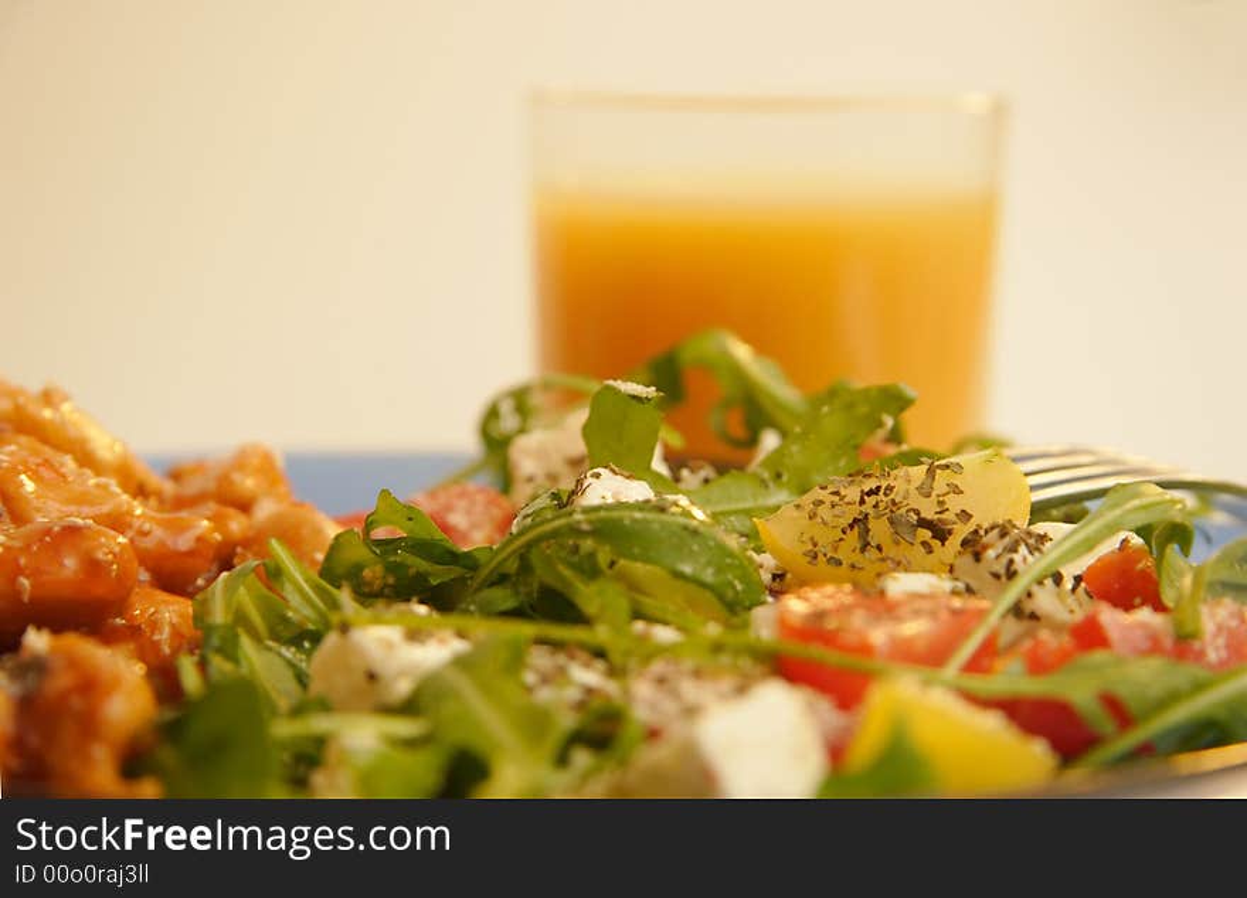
Prompt: real length of the yellow lemon wedge at (894, 517) (mm)? Roughly is fine.
Response: About 30 millimetres

Prompt: From the image, estimate how long the glass rim at (770, 101) really is. (in mm) Roughly is fine.
Response: About 82 millimetres

Prompt: Hey, how wide's the glass of orange juice at (774, 238) (mm)? Roughly is fine.
Response: About 79 millimetres

Prompt: For this photo, is the diced tomato at (877, 632) or the glass of orange juice at (774, 238) closer to the camera?
Response: The diced tomato

